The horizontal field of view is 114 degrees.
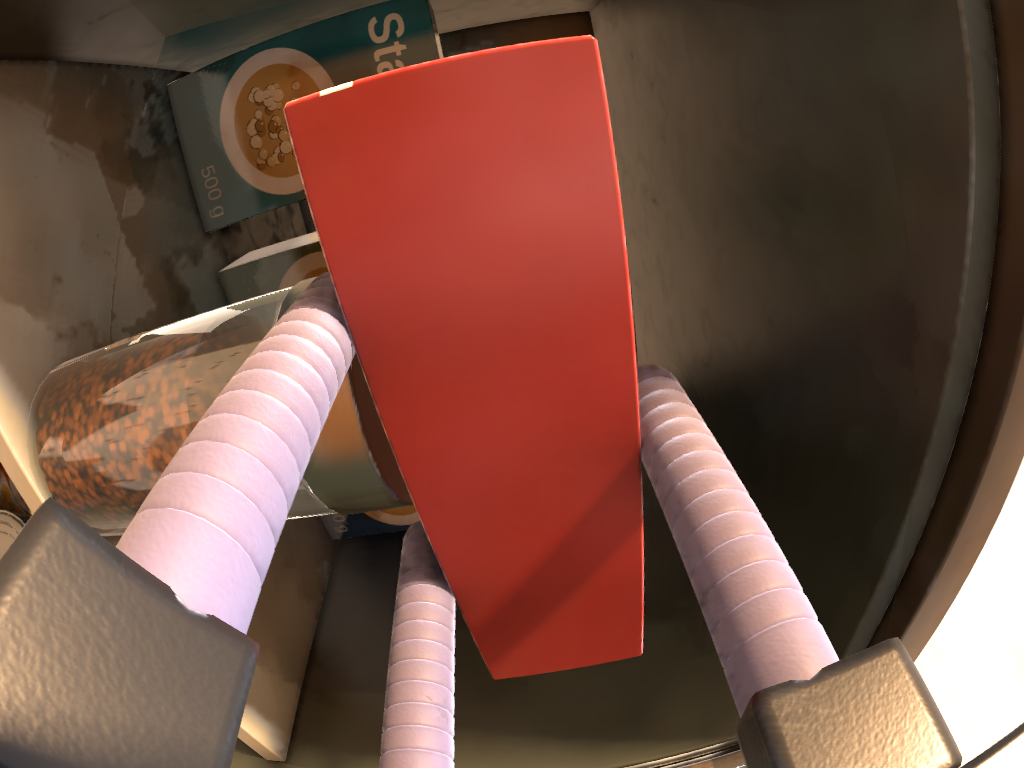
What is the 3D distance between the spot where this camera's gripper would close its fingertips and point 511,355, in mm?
46

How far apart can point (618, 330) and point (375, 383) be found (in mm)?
49

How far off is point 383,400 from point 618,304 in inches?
1.96

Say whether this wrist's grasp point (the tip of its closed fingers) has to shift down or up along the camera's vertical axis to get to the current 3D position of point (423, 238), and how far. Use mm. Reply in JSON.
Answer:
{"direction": "up", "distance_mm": 33}

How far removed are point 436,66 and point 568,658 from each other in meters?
0.169

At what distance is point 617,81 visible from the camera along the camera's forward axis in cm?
38.8

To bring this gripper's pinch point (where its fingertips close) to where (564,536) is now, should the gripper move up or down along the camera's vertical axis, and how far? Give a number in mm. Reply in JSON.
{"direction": "down", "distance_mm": 30}

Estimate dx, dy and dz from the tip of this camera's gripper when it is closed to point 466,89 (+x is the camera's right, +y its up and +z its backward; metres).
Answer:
(0.003, 0.055, 0.067)

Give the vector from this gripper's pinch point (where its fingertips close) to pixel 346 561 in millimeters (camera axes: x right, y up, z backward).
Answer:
(-132, -145, -267)

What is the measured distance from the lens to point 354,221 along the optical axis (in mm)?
83

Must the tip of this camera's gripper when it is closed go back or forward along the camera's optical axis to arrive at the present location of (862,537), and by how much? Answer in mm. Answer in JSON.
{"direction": "forward", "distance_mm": 34}

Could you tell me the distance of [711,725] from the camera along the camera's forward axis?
231 millimetres

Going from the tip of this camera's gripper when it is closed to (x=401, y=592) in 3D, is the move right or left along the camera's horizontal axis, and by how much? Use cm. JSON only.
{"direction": "left", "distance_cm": 2.0}

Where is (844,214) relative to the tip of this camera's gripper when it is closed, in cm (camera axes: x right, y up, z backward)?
(13.3, 7.0, -1.4)

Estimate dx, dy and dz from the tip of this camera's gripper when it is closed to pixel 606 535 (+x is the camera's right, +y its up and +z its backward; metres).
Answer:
(0.034, -0.031, 0.016)

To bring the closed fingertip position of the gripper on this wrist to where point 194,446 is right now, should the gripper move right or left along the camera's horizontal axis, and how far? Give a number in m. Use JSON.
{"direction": "left", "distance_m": 0.027}

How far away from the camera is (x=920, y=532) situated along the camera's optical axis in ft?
0.489

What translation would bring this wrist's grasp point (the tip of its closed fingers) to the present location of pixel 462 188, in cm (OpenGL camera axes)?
(0.2, 4.0, 5.9)

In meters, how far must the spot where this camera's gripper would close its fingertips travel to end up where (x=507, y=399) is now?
0.039

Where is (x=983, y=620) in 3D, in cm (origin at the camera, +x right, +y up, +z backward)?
(213.3, -107.0, -143.9)
